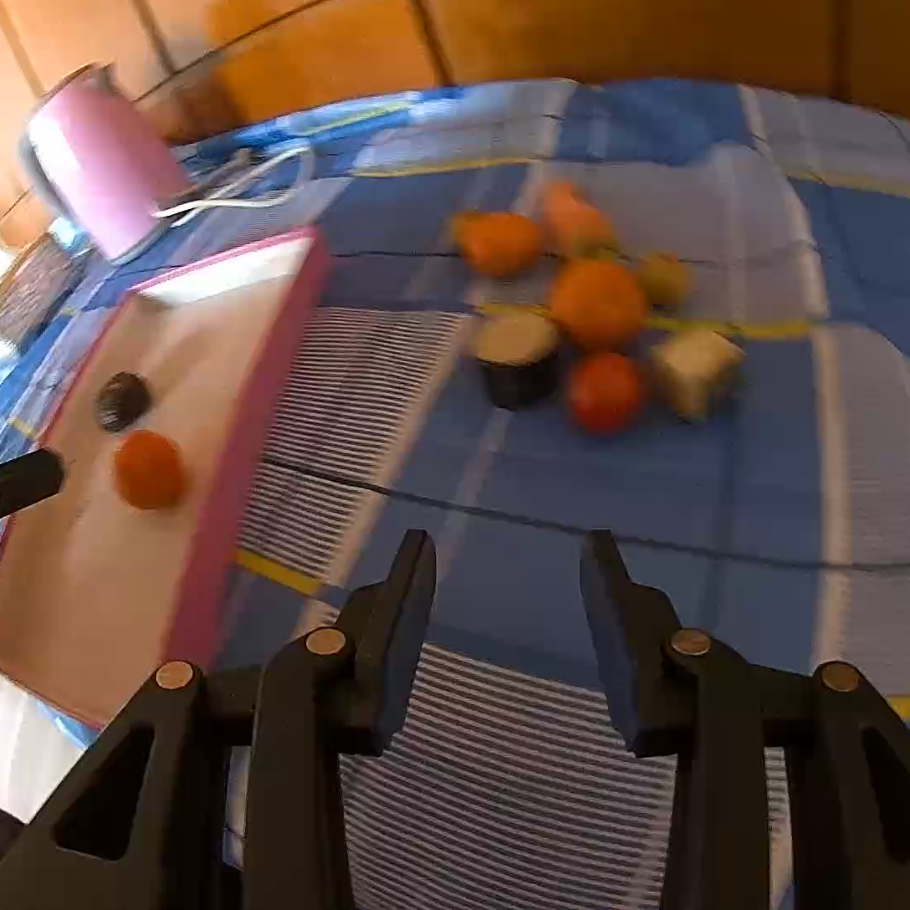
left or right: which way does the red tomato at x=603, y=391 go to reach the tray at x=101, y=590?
left

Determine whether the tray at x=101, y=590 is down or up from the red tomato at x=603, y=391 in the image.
down

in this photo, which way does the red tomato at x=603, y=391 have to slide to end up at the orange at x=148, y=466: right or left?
left

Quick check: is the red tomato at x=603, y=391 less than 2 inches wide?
yes

